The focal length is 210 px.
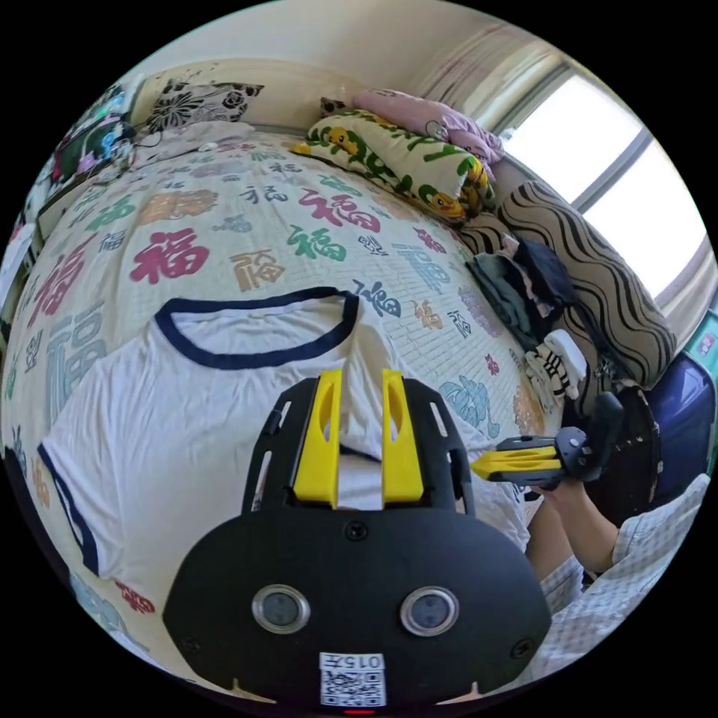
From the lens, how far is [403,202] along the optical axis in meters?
0.77

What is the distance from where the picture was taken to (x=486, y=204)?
2.758ft

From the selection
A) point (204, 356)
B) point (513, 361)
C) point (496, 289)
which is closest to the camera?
point (204, 356)

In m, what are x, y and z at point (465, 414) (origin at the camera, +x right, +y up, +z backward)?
(0.179, -0.082, -0.330)

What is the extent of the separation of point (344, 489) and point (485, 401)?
31.6cm

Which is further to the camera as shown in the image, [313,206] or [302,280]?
[313,206]

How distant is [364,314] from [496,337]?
1.427 ft

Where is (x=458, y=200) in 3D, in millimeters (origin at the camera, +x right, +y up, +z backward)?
(497, 845, -797)

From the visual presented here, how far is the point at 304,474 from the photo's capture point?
0.07 meters

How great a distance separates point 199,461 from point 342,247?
1.379ft

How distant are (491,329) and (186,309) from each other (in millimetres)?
675

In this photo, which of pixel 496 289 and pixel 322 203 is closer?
pixel 322 203

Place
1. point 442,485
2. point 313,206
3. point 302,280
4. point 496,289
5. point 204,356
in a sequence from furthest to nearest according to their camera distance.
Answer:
point 496,289 → point 313,206 → point 302,280 → point 204,356 → point 442,485

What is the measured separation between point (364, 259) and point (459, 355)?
0.27 metres

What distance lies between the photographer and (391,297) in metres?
0.38

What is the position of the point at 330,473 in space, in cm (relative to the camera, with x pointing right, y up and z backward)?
(-1.1, -3.6, -6.6)

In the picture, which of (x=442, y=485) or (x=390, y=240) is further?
(x=390, y=240)

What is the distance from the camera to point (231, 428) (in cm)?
18.7

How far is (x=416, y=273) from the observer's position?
0.46 metres

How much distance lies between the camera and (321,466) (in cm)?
6.9

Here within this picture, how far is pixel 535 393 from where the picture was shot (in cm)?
51.1

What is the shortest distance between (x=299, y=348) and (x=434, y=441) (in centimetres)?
21.6

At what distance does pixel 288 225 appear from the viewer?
35.5 cm
